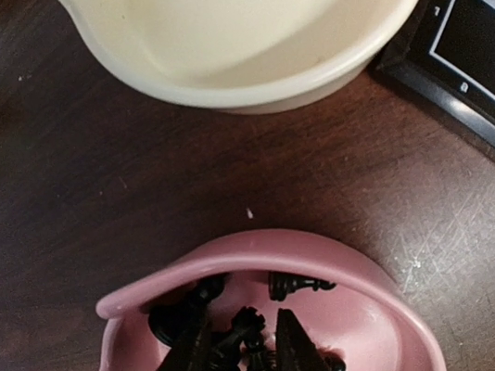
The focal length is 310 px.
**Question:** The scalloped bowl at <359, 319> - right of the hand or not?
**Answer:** Yes

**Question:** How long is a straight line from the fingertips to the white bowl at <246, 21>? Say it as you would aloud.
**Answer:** Ten centimetres

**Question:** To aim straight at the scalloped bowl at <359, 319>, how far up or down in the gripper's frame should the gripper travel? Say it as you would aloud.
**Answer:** Down: one centimetre

